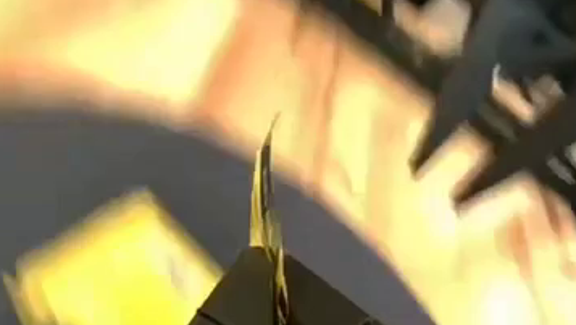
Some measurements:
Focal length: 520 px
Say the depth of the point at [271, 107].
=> 34.4 centimetres.
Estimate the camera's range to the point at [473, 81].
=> 16.5 centimetres.
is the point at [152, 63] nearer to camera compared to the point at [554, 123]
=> No.
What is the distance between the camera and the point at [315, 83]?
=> 39.8 centimetres.
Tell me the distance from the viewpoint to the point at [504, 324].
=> 35.8 centimetres.
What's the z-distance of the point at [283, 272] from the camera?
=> 9.3 centimetres.
